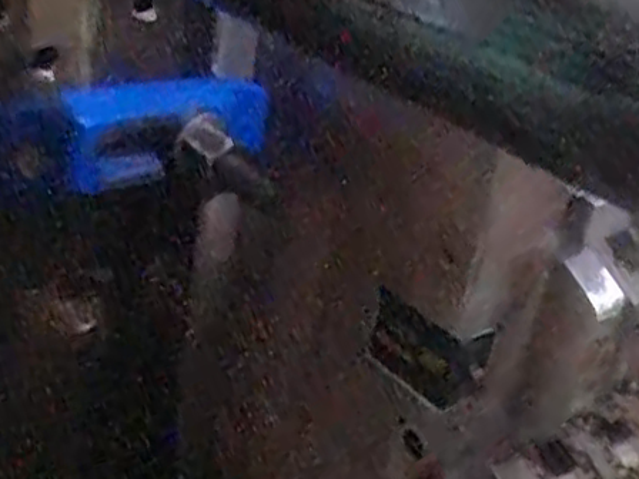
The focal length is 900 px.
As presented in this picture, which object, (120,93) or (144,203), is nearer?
(120,93)

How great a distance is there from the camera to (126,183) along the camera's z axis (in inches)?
16.19

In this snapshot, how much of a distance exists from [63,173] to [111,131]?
2.9 cm

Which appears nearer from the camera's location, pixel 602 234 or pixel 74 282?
pixel 602 234

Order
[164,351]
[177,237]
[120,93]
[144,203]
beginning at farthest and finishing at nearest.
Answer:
[164,351]
[177,237]
[144,203]
[120,93]

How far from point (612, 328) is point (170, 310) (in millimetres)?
245

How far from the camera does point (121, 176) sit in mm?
407

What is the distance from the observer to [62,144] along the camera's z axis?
0.382m

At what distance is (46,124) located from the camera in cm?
37.4

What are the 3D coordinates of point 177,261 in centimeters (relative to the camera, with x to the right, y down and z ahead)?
(-7.9, 1.2, 50.2)

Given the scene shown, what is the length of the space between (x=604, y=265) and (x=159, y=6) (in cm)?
24.0

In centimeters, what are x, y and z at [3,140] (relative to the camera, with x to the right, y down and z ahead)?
(-13.3, -4.2, 37.7)

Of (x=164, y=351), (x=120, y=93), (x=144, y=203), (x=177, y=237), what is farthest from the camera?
(x=164, y=351)

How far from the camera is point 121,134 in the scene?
0.393m

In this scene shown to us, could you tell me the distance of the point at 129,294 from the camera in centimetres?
50.5

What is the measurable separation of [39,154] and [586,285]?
0.801ft

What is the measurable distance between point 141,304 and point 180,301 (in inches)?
0.91

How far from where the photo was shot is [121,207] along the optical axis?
1.428ft

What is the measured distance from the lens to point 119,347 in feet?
1.742

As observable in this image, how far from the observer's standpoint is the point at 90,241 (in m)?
0.450

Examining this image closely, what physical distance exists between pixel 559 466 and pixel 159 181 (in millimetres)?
259

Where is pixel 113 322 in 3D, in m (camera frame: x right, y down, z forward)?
(-0.118, 0.048, 0.515)
